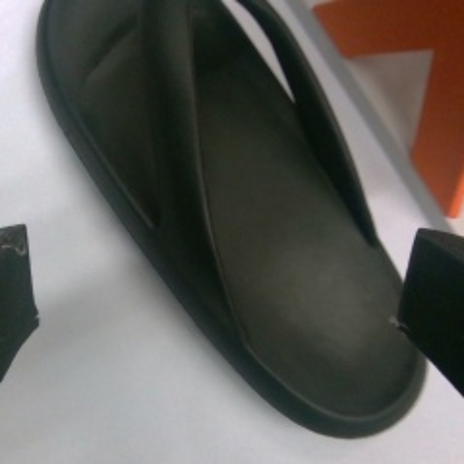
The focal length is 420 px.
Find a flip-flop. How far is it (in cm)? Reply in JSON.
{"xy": [232, 221], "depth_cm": 20.4}
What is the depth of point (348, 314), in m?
0.20
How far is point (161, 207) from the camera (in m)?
0.19
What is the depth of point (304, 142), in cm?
21.7
